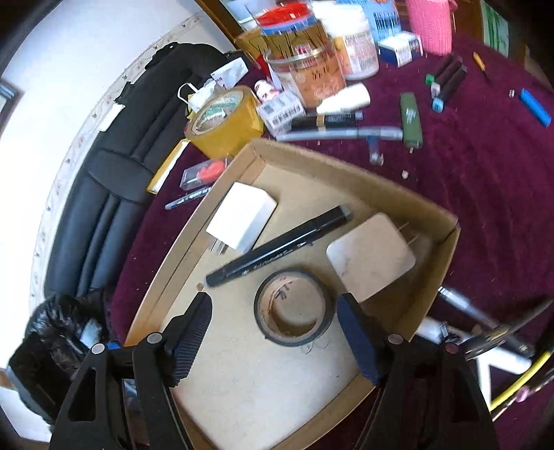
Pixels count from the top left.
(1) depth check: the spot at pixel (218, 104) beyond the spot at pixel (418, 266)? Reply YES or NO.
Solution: YES.
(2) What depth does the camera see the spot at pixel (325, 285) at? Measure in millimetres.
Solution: Around 155 mm.
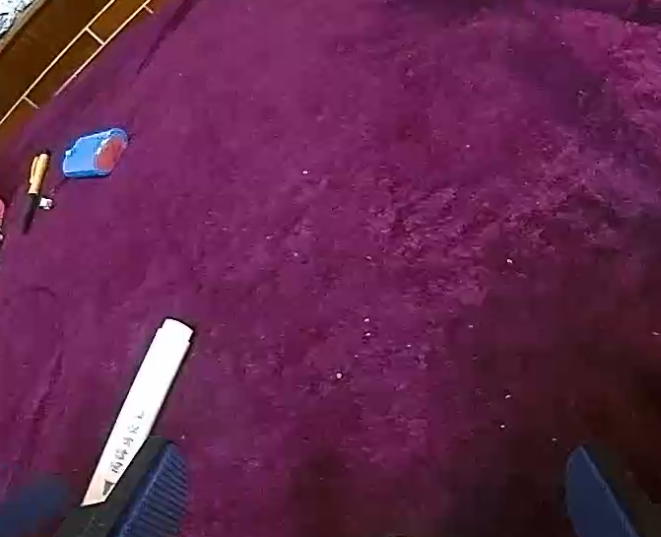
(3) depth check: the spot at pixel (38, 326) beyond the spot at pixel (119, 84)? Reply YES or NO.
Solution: NO.
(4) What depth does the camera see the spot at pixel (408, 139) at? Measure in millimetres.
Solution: Around 216 mm.
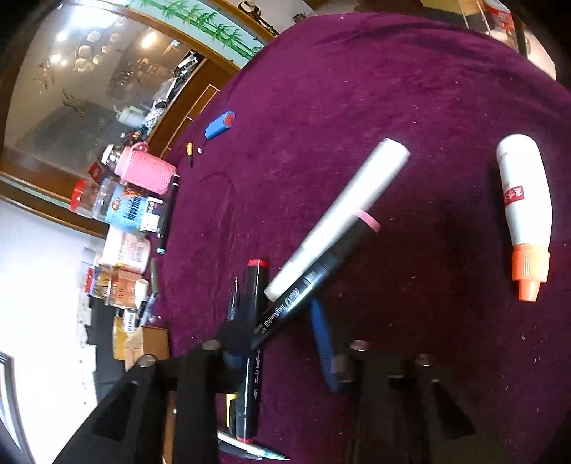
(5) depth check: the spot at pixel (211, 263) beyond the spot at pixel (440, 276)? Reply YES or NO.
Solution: YES.
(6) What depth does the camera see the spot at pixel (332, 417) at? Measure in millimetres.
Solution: Around 96 mm.
